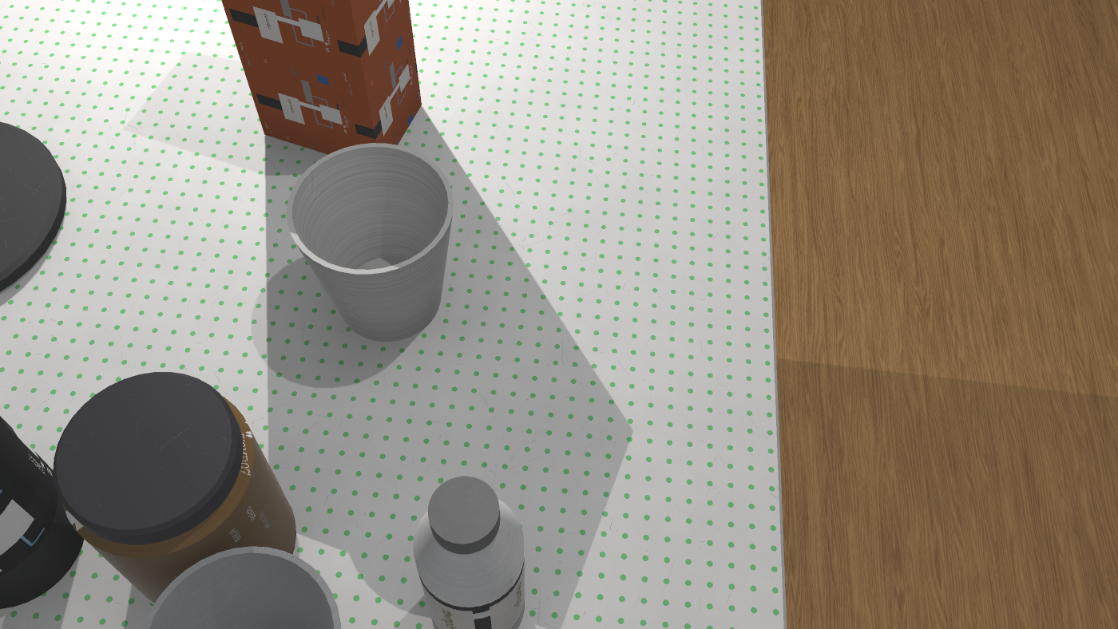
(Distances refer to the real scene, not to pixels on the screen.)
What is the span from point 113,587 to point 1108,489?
128.2 cm

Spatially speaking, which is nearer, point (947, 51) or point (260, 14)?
point (260, 14)

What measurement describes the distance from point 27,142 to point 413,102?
0.259 m

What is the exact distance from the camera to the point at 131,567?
1.518 ft

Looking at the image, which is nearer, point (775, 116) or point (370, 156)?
point (370, 156)

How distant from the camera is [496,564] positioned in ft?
1.474

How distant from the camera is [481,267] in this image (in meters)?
0.664

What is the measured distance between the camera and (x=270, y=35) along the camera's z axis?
628 mm

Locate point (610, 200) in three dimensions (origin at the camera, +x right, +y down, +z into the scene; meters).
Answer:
(0.035, -0.077, 0.695)

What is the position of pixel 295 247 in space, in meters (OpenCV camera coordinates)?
(-0.171, -0.044, 0.669)

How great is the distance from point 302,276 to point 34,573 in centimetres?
22.9

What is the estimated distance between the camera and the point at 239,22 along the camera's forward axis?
0.628 m

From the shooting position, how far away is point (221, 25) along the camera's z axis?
77.5cm

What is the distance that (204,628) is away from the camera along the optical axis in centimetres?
48.4

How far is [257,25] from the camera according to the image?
624 mm

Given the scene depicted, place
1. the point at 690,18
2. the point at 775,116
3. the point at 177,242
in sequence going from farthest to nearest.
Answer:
the point at 775,116, the point at 690,18, the point at 177,242

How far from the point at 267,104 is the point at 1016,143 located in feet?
4.592
